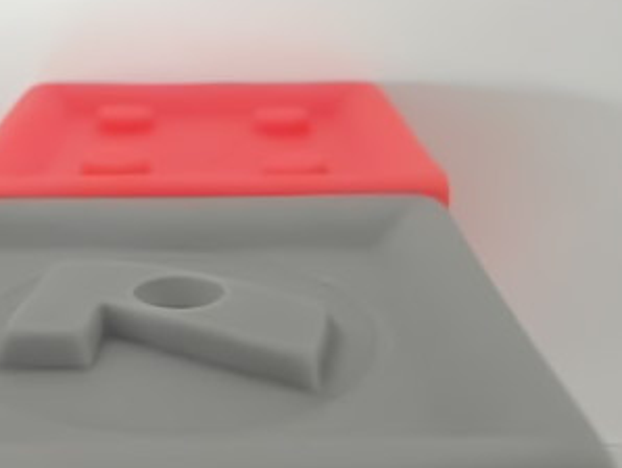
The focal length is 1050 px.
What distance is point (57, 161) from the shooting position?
4.99 inches

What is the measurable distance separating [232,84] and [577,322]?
0.069 m

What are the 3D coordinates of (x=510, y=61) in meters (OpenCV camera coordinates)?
(0.030, -0.027, 0.166)

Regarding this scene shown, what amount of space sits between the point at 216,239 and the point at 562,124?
0.081m

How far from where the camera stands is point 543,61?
0.546 feet

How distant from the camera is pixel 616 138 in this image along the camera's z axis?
0.171m

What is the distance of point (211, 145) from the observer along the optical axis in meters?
0.136

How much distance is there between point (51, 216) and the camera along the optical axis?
0.106 meters

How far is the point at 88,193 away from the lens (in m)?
0.115

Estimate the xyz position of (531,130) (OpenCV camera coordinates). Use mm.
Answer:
(34, -16, 170)

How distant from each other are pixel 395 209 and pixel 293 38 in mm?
59

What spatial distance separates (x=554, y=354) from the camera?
0.181 m

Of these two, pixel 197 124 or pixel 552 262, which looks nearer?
pixel 197 124

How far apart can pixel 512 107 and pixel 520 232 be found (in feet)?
0.068

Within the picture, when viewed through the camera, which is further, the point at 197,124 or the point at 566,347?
the point at 566,347

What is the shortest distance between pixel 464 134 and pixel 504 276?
2.5cm

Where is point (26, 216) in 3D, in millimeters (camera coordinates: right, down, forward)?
(-29, -2, 106)

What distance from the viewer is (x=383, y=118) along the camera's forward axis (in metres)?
0.149

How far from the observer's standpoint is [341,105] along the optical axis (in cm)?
15.7

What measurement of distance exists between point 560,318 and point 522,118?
3.5 centimetres
